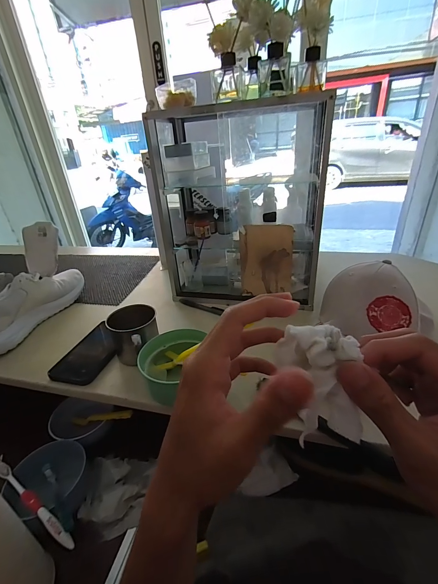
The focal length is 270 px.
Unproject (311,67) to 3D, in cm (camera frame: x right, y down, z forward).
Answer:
(14.5, -35.1, 43.2)

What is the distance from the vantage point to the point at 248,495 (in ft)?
1.32

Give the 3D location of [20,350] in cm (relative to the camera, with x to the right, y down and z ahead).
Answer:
(-36.6, 10.8, 50.3)

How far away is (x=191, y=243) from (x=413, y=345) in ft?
1.60

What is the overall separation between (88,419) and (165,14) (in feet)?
5.54

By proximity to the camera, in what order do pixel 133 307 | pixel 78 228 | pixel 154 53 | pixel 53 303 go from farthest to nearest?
pixel 78 228, pixel 154 53, pixel 53 303, pixel 133 307

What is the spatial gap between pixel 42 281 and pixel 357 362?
0.60 m

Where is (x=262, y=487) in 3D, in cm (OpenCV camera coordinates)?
(6.6, 29.2, 41.1)

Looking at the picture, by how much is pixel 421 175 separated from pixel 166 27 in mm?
1594

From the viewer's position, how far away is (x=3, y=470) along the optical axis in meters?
0.40

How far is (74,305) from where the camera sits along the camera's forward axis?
2.075ft

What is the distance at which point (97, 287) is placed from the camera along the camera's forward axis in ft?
2.33

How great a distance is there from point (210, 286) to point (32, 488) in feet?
1.54

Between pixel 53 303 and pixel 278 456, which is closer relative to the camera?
pixel 278 456

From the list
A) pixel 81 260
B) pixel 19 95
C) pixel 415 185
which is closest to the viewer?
pixel 81 260

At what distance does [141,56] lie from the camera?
1.38 meters

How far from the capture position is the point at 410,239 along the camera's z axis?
71.60 inches

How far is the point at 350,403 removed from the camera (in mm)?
174

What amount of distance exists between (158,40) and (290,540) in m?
1.84

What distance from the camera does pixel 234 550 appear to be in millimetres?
343

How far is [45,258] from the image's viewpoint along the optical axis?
603 mm

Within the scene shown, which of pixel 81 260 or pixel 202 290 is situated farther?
pixel 81 260

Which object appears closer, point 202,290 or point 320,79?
point 320,79
